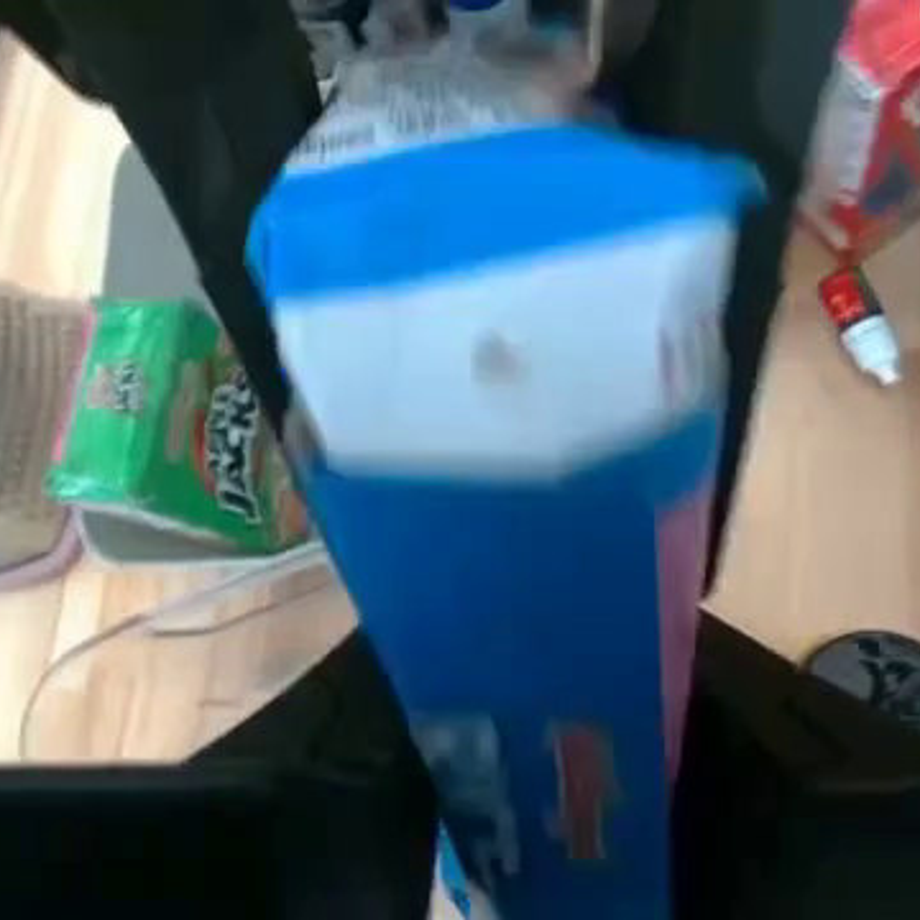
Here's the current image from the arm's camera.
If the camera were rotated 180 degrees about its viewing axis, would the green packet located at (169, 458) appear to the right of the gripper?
Yes.

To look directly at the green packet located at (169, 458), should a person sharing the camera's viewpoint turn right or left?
Left.

